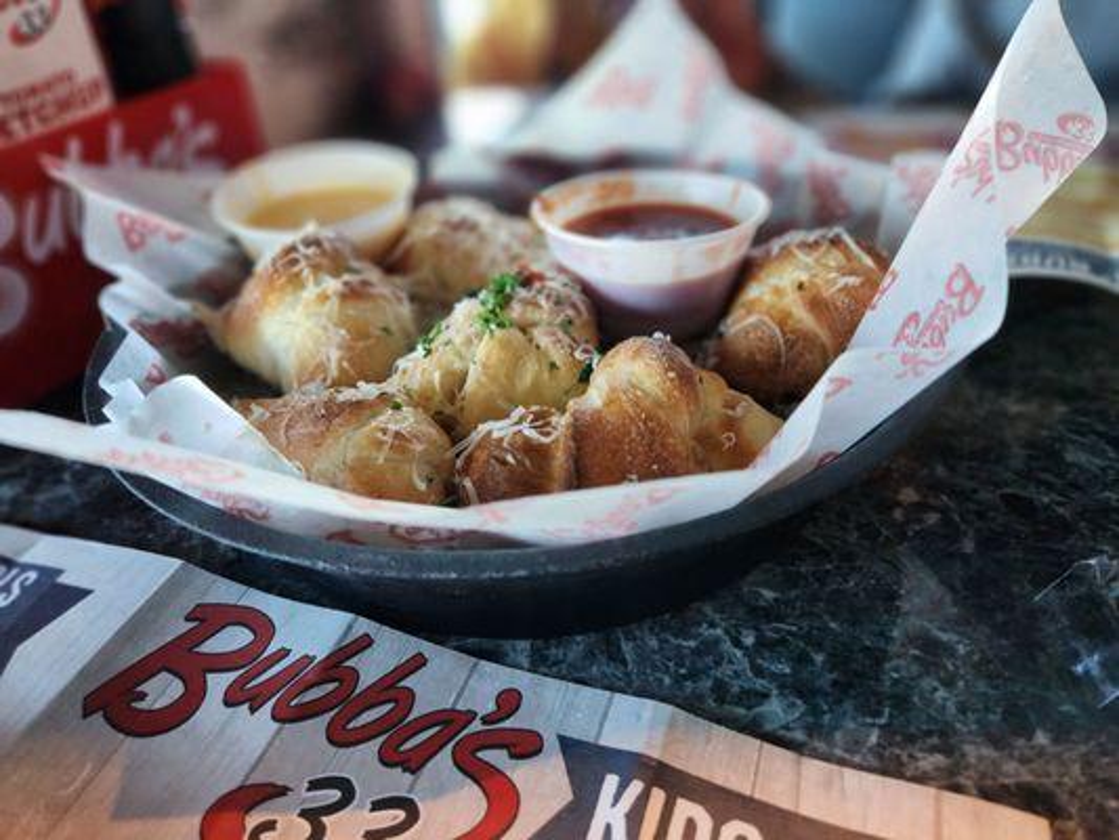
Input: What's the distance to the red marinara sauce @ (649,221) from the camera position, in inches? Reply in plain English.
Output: The red marinara sauce @ (649,221) is at a depth of 17.9 inches.
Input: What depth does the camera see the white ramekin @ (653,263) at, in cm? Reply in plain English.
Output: The white ramekin @ (653,263) is at a depth of 42.4 centimeters.
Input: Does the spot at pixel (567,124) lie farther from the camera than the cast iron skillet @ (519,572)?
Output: Yes.
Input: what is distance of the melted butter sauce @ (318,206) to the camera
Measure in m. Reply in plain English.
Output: The melted butter sauce @ (318,206) is at a depth of 0.529 meters.
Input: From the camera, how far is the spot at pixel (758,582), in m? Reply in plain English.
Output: The spot at pixel (758,582) appears at a camera distance of 0.384 meters.
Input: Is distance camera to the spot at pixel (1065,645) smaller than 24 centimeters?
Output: No.
